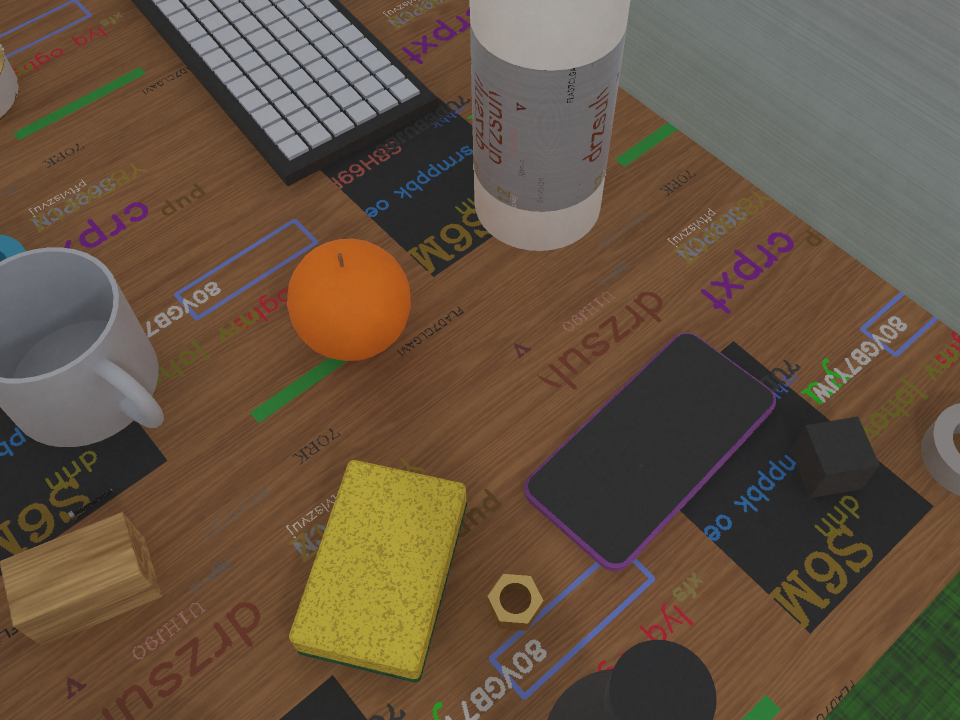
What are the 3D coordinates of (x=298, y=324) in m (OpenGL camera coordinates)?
(-0.107, 0.021, -0.564)

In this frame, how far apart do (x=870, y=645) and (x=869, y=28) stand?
0.448m

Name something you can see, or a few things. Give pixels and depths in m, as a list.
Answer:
- phone [648,450]: 0.557 m
- mug [56,331]: 0.611 m

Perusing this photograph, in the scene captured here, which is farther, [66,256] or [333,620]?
[66,256]

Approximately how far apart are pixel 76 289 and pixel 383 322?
19.4cm

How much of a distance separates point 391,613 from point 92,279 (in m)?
0.271

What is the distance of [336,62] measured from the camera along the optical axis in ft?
2.367

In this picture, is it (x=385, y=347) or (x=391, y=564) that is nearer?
(x=391, y=564)

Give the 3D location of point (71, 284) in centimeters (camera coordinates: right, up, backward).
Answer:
(-24.8, 4.6, -58.2)

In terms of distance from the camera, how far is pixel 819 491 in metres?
0.542

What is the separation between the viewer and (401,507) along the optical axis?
0.520 m

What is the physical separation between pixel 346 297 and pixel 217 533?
0.152 meters

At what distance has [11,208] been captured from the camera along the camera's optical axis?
671 millimetres

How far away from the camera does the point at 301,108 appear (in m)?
0.698

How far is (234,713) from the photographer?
0.490 m

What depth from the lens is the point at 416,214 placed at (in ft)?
2.178

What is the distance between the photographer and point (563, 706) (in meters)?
0.347

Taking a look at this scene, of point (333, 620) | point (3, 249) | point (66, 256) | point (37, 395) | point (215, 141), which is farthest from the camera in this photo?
point (215, 141)
